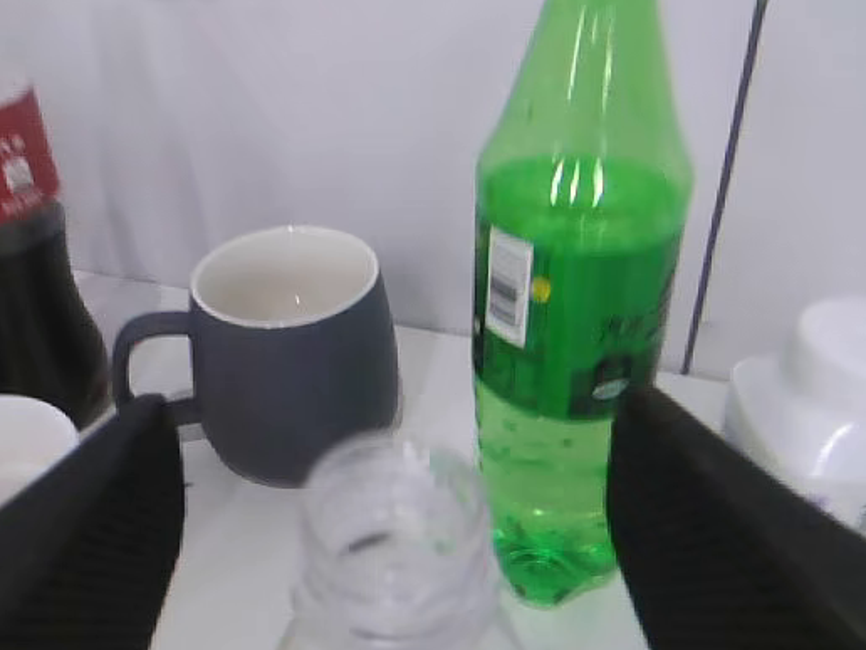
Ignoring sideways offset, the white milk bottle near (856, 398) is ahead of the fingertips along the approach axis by 3.6 inches.
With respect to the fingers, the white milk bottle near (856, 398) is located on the right.
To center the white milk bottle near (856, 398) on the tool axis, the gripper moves 5.0 inches right and 1.9 inches down.
